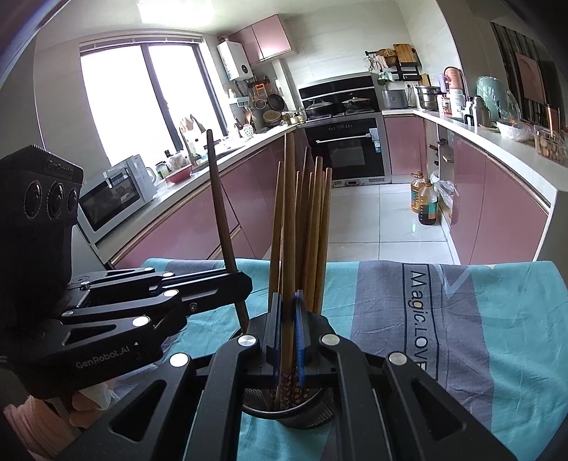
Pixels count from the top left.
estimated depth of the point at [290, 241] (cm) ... 11.1
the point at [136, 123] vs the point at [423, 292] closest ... point at [423, 292]
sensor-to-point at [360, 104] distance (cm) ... 175.5
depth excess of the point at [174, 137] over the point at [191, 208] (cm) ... 55.4
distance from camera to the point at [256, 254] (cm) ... 139.3
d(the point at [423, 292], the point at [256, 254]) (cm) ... 122.1
